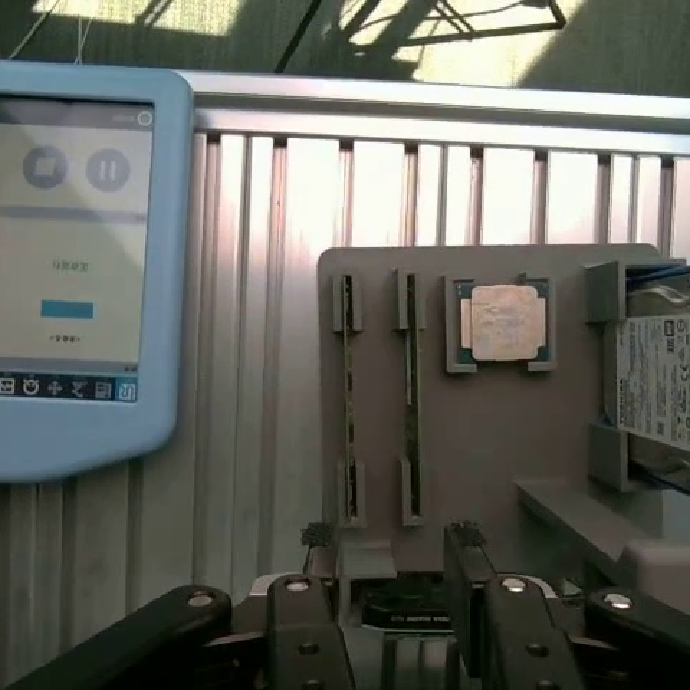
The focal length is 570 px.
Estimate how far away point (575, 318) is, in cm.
33.8
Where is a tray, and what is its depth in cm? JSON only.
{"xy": [470, 460], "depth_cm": 33.7}
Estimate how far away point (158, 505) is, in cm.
33.5
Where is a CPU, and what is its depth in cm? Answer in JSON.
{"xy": [503, 319], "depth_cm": 32.3}
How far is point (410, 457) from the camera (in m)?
0.325
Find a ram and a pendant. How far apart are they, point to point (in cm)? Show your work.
Ram: pixel (411, 396), depth ≈ 32.5 cm
Pendant: pixel (25, 259), depth ≈ 30.1 cm
Difference across the image ≈ 22.2 cm
Depth difference = 32.5 - 30.1 = 2.4 cm
Distance = sqrt(difference across the image^2 + depth difference^2) = sqrt(22.2^2 + 2.4^2) = 22.3 cm
